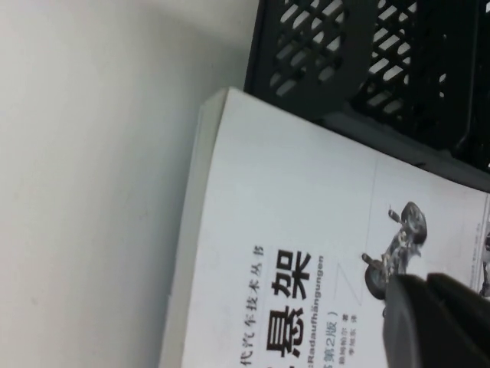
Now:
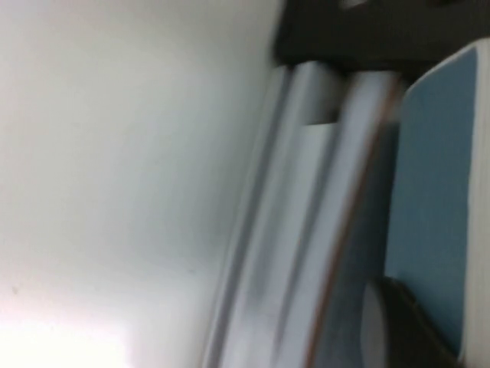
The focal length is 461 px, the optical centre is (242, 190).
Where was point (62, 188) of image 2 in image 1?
[74, 241]
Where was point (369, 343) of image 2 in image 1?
on the gripper
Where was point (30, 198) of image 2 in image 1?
[50, 247]
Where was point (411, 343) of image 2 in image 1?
on the gripper
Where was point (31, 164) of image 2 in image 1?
[51, 223]
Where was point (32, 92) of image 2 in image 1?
[53, 174]
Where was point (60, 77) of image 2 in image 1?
[73, 164]
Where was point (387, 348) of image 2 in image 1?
on the gripper
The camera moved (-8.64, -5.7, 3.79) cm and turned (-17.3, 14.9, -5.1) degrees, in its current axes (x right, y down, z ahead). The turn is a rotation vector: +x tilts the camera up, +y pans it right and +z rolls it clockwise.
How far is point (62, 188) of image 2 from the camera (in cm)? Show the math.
Same point in image 1: (74, 241)
Lens distortion: small
With the camera's turn undone = (74, 241) rotated by (17.3, -14.9, 5.1) degrees = (-83, 73)
Disparity in x = -83 − 62 = -145 px
Pixels from centre = -83 − 242 = -325 px
Depth = (focal length × move right − pixels from centre × move ahead) / disparity = (461 × (-8.64) − (-325) × 3.79) / (-145) = (-3983.04 − (-1231.75)) / (-145) = -2751.29 / (-145) = 19.0 cm
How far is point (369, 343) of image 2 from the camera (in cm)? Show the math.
Same point in image 1: it moves with the camera, so can't triangulate
Estimated depth ≈ 10.3 cm
